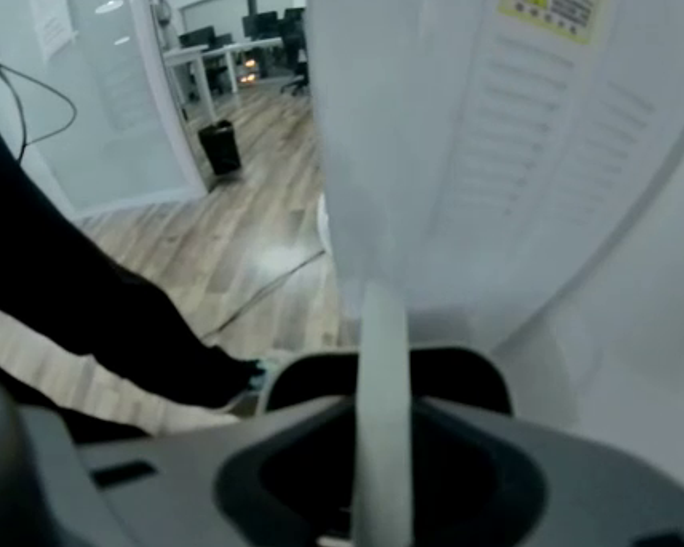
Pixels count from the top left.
What's the camera depth reading for the white handle @ (381, 424)?
8.8 cm
what is distance of the surface at (534, 405) to the camera
27.1 cm
For this image, determine the depth of the surface at (301, 309).
75.2 cm
Give me the depth of the surface at (238, 136).
184.8 cm
Need the closer of the surface at (280, 189) and the surface at (299, 231) to the camera.
The surface at (299, 231)
what is distance of the surface at (600, 362) to the camera
16.6 cm
